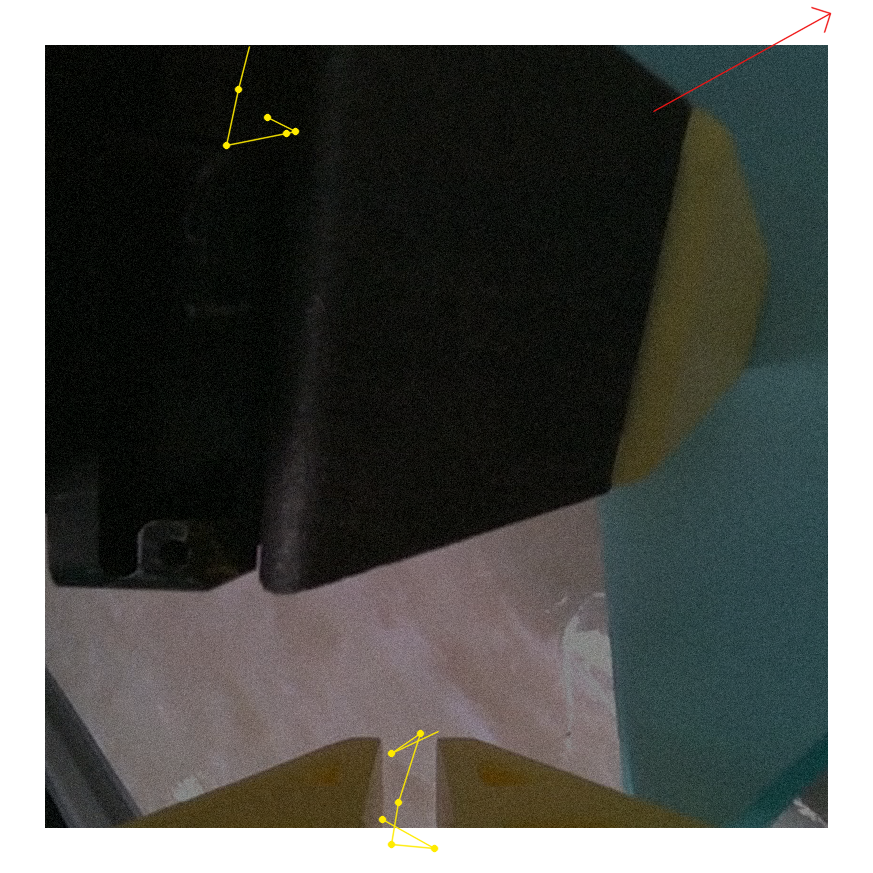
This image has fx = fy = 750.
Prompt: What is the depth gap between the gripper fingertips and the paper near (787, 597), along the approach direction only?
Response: 0.016 m.

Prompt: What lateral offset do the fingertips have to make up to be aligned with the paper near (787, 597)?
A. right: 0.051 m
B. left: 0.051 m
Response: A

